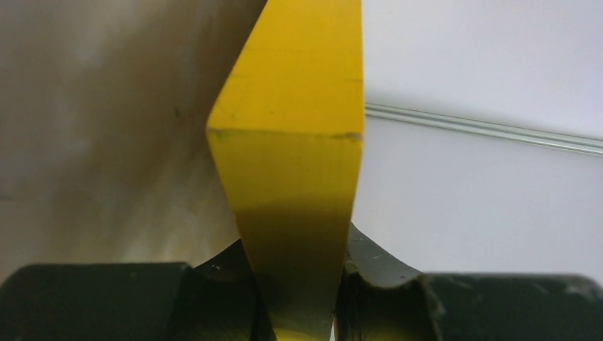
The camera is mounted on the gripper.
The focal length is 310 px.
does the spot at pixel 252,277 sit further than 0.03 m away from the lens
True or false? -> true
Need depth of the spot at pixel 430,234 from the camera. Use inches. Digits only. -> 30.0
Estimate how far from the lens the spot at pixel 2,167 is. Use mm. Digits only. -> 71
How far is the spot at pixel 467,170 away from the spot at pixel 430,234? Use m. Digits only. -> 0.194
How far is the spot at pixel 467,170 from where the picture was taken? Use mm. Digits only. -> 786
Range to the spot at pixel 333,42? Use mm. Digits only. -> 65
